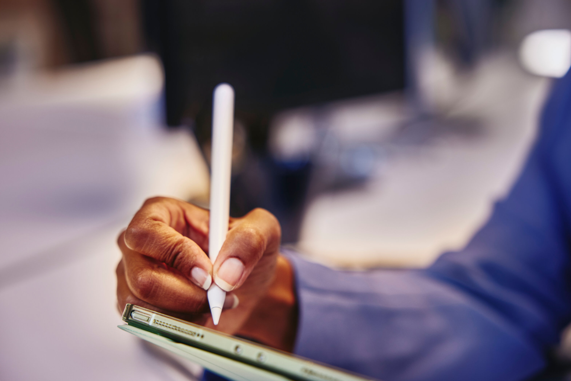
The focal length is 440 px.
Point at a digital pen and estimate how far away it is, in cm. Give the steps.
Position in the image: (219, 183)
Endpoints: (214, 323), (224, 83)
Size in pixels = sqrt((224 - 214)^2 + (323 - 83)^2) = 240 px
Physical size ≈ 11.3 cm
Distance from the camera = focal length * physical size / size in pixels = 440 * 11.3 / 240 = 20.7 cm
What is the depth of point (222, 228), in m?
0.192
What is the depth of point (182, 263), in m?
0.180
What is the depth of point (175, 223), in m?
0.192
